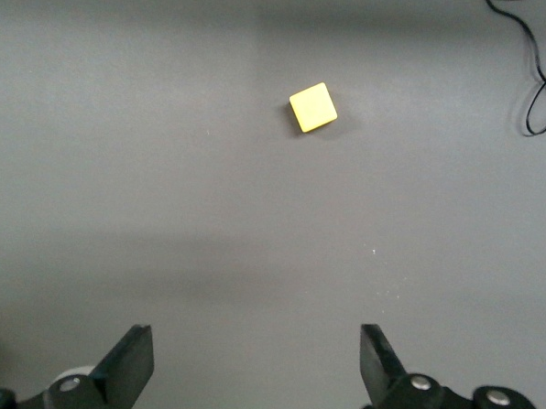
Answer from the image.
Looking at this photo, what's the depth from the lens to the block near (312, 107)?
The distance between the lens and the block near (312, 107) is 47 cm.

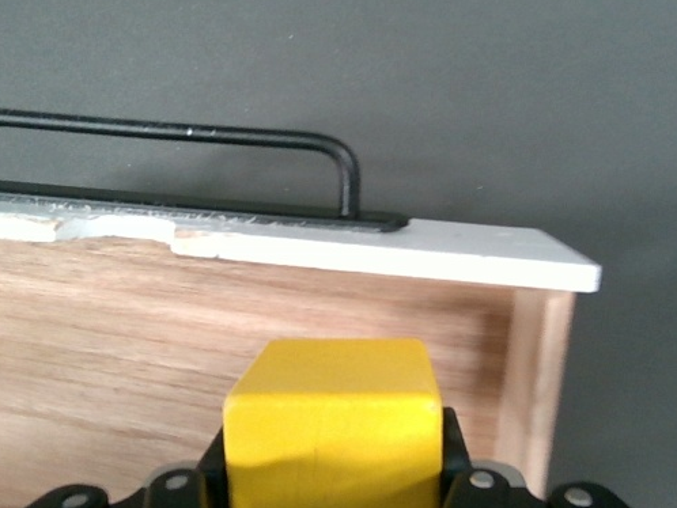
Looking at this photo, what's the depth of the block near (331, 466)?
The distance between the lens and the block near (331, 466) is 12 cm.

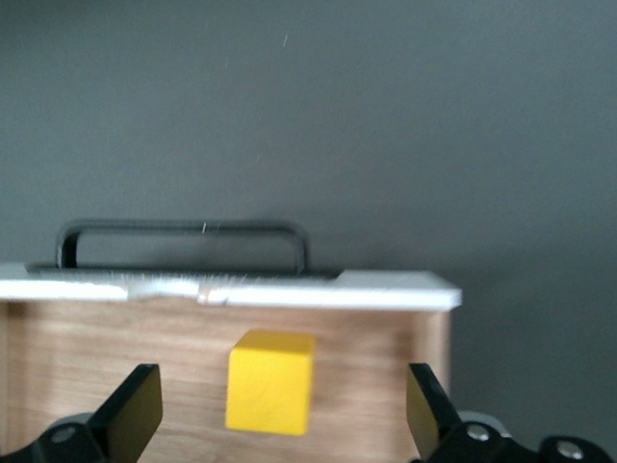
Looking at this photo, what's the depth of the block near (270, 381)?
The distance between the lens and the block near (270, 381) is 24 cm.

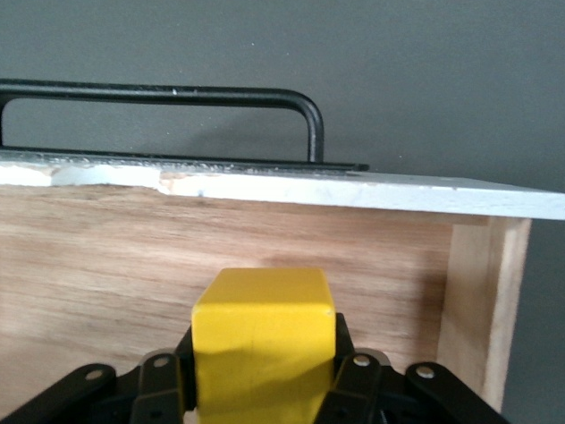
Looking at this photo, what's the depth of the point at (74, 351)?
The distance between the lens and the point at (74, 351) is 21 cm.

